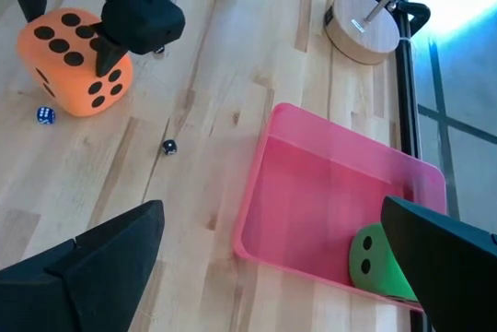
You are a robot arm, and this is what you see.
If this camera image were flipped horizontally twice, which side of the bright green die near column 376, row 275 would the orange die near column 57, row 38 be on: left or right?
A) right B) left
-> B
Turn the picture upside down. Is the orange die near column 57, row 38 now to the right or left of the bright green die near column 376, row 275?
A) right B) left
-> A
